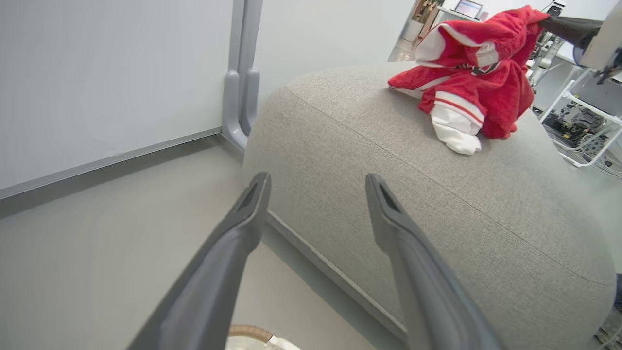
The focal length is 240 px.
delta depth the spot at x=464, y=263 vs the spot at x=243, y=227?
=> 7.7 inches
Tell me the distance from the viewpoint to the grey post at x=240, y=74.
=> 24.8 inches
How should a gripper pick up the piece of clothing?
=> Pinch a loose fold of the fabric gently and lift slowly so it doesn't snag or stretch.
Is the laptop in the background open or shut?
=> It's open.
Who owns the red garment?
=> I can't tell from the photo who it belongs to.
When you look at this picture and think about how far things are from the camera, which would you say is nearer, the spot at x=134, y=294 or the spot at x=466, y=256?
=> The spot at x=466, y=256
Tell me the distance between the grey post at x=240, y=74 and the seat at x=389, y=170.
=> 20.3 inches
